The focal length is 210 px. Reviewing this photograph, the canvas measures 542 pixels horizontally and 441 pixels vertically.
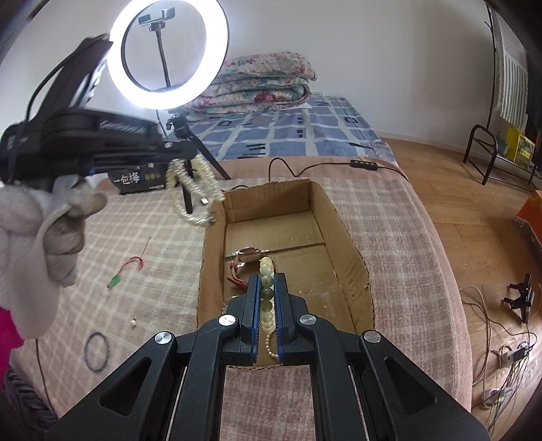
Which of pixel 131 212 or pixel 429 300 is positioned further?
pixel 131 212

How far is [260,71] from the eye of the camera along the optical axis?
2.636 ft

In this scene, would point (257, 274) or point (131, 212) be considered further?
point (131, 212)

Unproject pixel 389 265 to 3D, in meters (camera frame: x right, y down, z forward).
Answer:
(0.176, 0.057, 0.260)

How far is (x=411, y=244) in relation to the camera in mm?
275

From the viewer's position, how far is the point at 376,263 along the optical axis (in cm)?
26.8

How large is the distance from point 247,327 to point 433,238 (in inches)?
14.09

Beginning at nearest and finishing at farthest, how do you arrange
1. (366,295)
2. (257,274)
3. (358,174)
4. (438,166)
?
1. (257,274)
2. (366,295)
3. (358,174)
4. (438,166)

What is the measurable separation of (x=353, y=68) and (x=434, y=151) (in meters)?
0.904

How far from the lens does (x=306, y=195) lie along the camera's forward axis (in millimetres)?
346

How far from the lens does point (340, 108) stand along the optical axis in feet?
3.152

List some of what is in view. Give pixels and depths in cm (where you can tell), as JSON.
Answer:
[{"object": "thin pearl strand", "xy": [267, 346]}, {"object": "red strap", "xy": [241, 283], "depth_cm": 25.4}, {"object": "loose pearl", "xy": [134, 322], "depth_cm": 24.0}, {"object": "blue ring-shaped band", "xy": [97, 351]}, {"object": "green pendant", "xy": [115, 280], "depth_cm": 29.9}]

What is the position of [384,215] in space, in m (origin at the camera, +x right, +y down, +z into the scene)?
(0.212, -0.019, 0.333)

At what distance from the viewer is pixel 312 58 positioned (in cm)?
107.5

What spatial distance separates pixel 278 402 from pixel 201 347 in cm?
18.0

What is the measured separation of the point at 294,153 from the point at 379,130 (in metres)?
1.240

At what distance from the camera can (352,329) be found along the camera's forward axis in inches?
8.02

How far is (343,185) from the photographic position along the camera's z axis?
0.407 metres
